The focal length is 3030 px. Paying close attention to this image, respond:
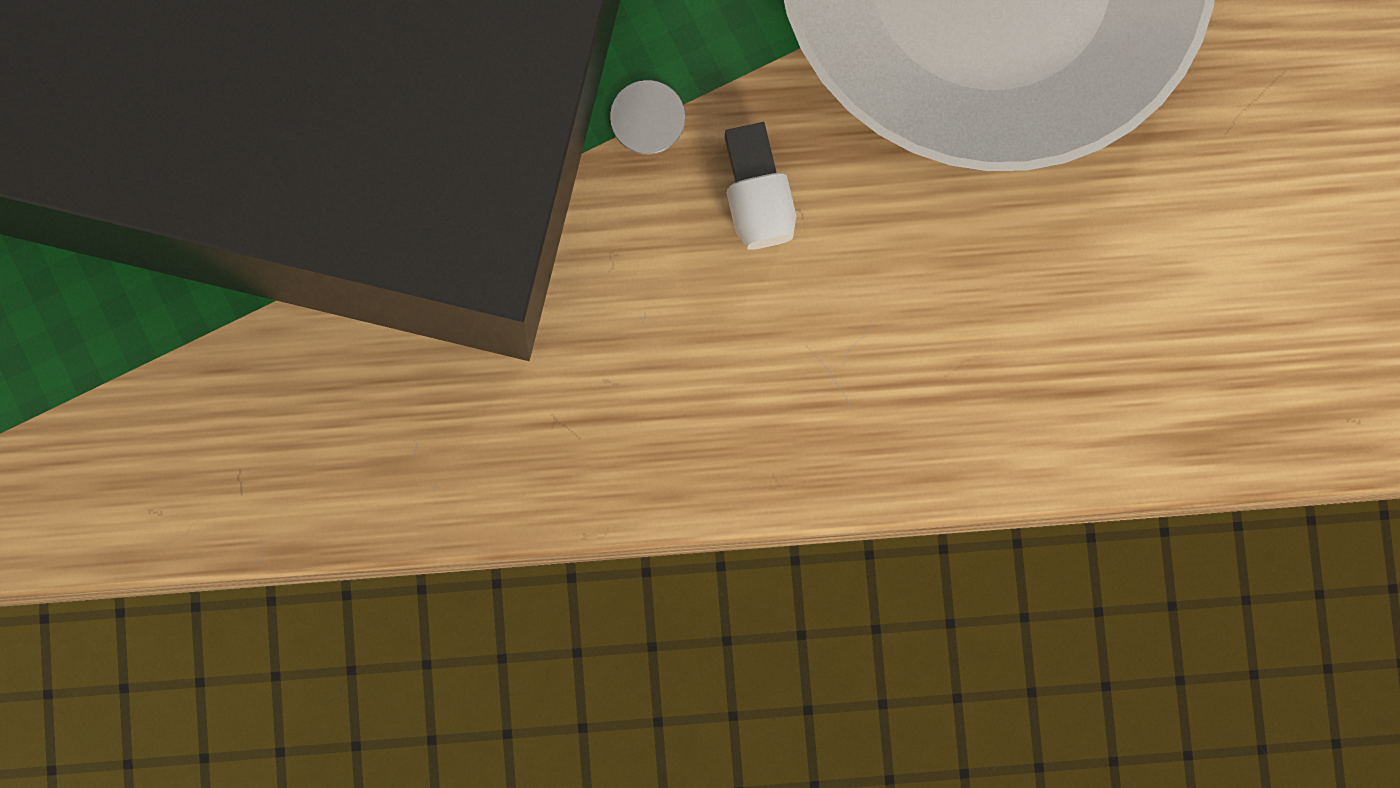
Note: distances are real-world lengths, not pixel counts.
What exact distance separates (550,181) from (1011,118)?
16.4cm

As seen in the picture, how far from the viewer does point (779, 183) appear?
0.965 metres

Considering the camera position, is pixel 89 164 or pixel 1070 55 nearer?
pixel 89 164

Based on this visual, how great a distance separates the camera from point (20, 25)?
909mm

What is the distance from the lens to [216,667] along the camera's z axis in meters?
1.655

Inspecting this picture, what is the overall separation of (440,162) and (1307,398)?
29.2cm

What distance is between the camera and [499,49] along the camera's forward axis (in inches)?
35.95

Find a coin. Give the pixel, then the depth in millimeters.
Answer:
(647, 117), 983 millimeters

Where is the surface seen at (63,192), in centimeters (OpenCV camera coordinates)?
(-19.0, -6.0, 90.2)

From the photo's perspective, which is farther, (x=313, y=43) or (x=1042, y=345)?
(x=1042, y=345)

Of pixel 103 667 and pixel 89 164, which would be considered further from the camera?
pixel 103 667

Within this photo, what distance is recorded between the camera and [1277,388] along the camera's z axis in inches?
38.52

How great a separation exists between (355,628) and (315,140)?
0.785 meters

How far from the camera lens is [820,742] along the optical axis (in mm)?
1659

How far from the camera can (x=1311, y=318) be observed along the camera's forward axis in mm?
982

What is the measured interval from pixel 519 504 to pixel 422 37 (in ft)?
0.506

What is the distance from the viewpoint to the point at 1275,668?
167.3cm

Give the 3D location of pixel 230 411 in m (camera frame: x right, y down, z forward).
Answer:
(-0.150, 0.006, 0.966)
